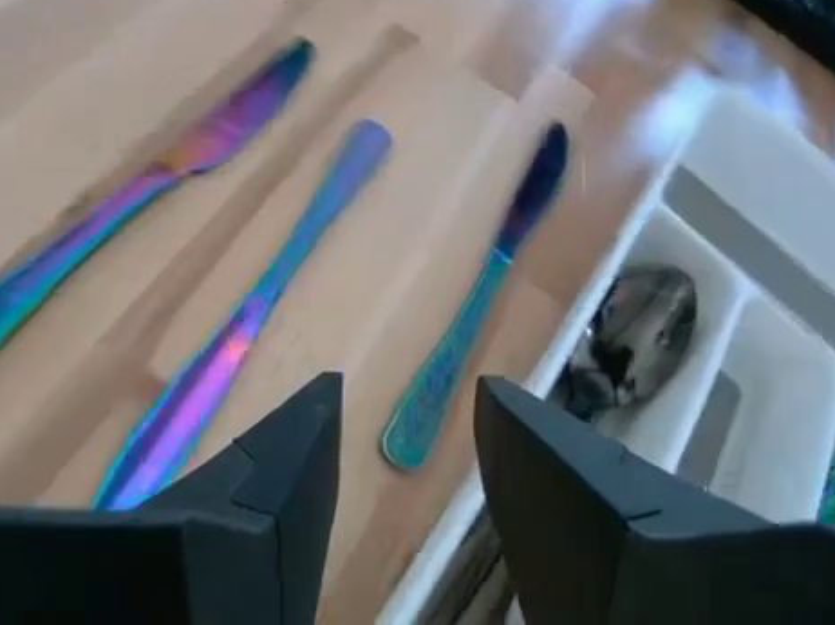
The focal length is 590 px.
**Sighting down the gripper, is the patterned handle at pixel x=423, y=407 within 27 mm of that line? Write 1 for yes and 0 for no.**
0

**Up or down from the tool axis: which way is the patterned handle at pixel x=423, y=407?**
Down.

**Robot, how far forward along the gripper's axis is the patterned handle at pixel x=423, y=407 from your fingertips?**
111 mm.

